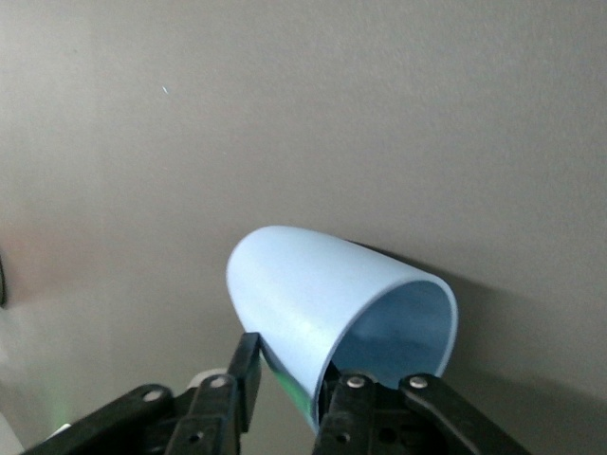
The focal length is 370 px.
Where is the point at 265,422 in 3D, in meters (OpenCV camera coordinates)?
(-0.032, 0.146, 0.279)

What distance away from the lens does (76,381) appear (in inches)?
20.87

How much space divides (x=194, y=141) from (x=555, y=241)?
0.252 meters

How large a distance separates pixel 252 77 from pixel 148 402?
210 mm

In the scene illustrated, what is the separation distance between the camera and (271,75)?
238 millimetres

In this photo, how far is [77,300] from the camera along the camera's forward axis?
49.2 centimetres

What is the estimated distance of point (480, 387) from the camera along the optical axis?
0.177 m

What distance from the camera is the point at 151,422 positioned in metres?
0.104

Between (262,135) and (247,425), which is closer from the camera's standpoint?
(247,425)

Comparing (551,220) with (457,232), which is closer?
(551,220)

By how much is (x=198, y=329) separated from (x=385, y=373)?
0.198 meters

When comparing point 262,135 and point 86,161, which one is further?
point 86,161

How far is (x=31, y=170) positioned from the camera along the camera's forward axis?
21.60 inches

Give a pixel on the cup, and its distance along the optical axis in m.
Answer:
(313, 295), 0.140 m

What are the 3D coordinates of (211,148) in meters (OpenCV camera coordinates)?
(-0.074, -0.064, 0.283)

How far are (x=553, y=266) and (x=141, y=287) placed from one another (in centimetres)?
35.6

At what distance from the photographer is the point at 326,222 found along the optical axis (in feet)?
0.734

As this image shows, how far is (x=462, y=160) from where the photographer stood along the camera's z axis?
172mm
